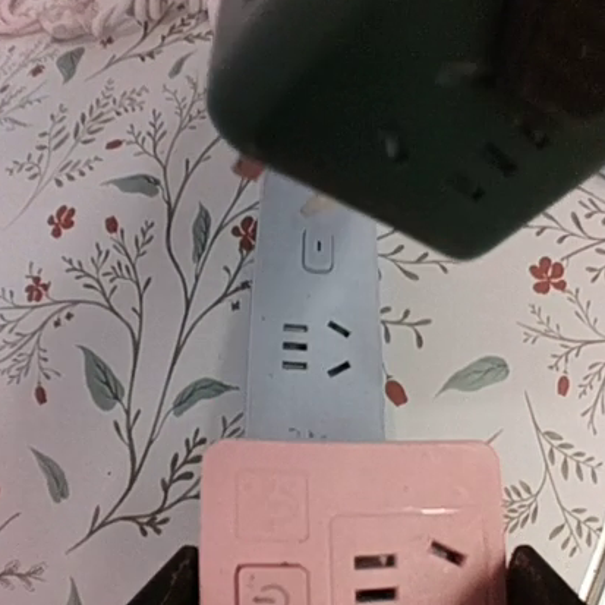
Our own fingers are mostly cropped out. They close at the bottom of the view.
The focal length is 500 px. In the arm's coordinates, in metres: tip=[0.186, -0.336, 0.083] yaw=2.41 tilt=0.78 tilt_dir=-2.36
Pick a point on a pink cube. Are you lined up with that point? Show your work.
Pink cube: pixel (374, 554)
Going straight down, the gripper lands at: (356, 578)
Offset right in the picture ≈ 0.002 m
Offset up in the picture ≈ 0.006 m
Picture right, in the arm's axes = (cos(yaw), sin(yaw)) = (cos(2.41), sin(2.41)) = (-0.744, 0.668)
Picture up, in the arm's axes = (-sin(yaw), cos(yaw)) = (-0.668, -0.744)
Move = offset right × picture right + offset up × picture up = 0.002 × (-0.744, 0.668) + 0.006 × (-0.668, -0.744) = (-0.005, -0.003) m
Target = tip + move = (0.186, -0.336) + (-0.005, -0.003) = (0.181, -0.339) m
Length of the move = √((-0.005)² + (-0.003)²) = 0.006 m
Lined up (within 0.02 m)? 0.006 < 0.02, so yes
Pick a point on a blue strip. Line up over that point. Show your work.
Blue strip: pixel (315, 327)
Going straight down, the gripper lands at: (356, 578)
Offset right in the picture ≈ -0.010 m
Offset up in the picture ≈ 0.071 m
Picture right, in the arm's axes = (cos(yaw), sin(yaw)) = (cos(2.41), sin(2.41)) = (-0.744, 0.668)
Picture up, in the arm's axes = (-sin(yaw), cos(yaw)) = (-0.668, -0.744)
Move = offset right × picture right + offset up × picture up = -0.010 × (-0.744, 0.668) + 0.071 × (-0.668, -0.744) = (-0.040, -0.060) m
Target = tip + move = (0.186, -0.336) + (-0.040, -0.060) = (0.146, -0.396) m
Length of the move = √((-0.040)² + (-0.060)²) = 0.072 m
Already lined up (within 0.02 m)? 0.072 ≥ 0.02, so no
